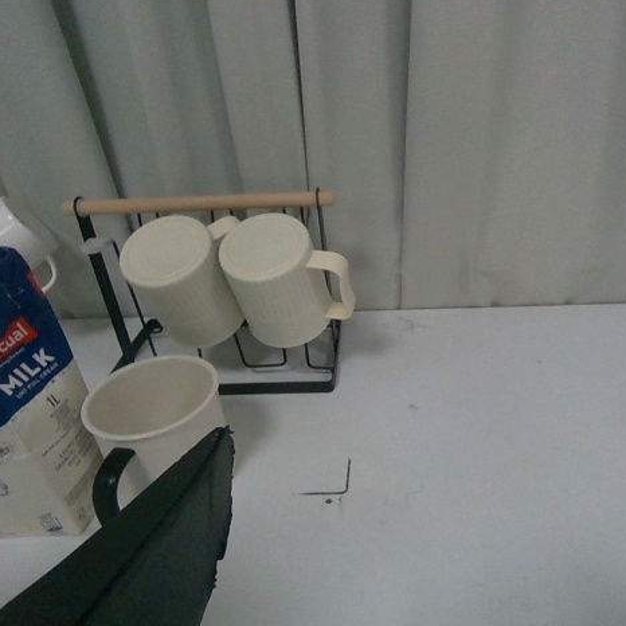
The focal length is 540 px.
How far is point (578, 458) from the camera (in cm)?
44.5
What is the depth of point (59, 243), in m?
0.576
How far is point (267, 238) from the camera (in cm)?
43.8
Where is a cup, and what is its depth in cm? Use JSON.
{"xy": [159, 411], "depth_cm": 44.1}
